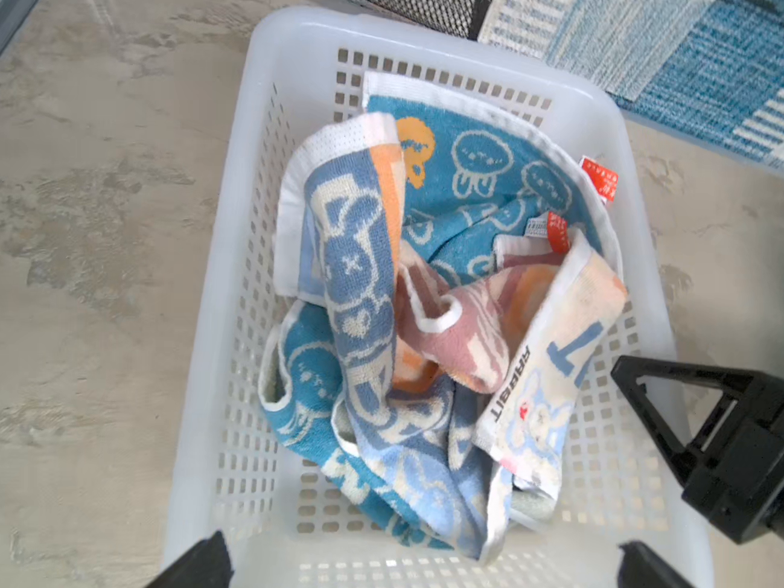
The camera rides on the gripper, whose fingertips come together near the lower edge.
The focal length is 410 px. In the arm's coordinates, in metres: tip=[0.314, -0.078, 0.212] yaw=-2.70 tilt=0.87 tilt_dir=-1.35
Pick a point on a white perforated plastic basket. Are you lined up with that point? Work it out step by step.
White perforated plastic basket: at (398, 37)
Where the gripper would land if lowered vertically: (343, 530)
Offset right in the image ≈ 0.008 m
Offset up in the image ≈ 0.281 m
Image right, in the arm's axes = (cos(yaw), sin(yaw)) = (cos(-2.70), sin(-2.70)) = (-0.904, -0.427)
Image up, in the arm's axes = (-sin(yaw), cos(yaw)) = (0.427, -0.904)
Move = offset right · image right + offset up · image up = 0.008 · (-0.904, -0.427) + 0.281 · (0.427, -0.904) = (0.113, -0.257) m
New position = tip + move = (0.314, -0.078) + (0.113, -0.257) = (0.427, -0.335) m
Distance to move = √(0.113² + (-0.257)²) = 0.281 m
Lined up (within 0.02 m)? 0.281 ≥ 0.02, so no
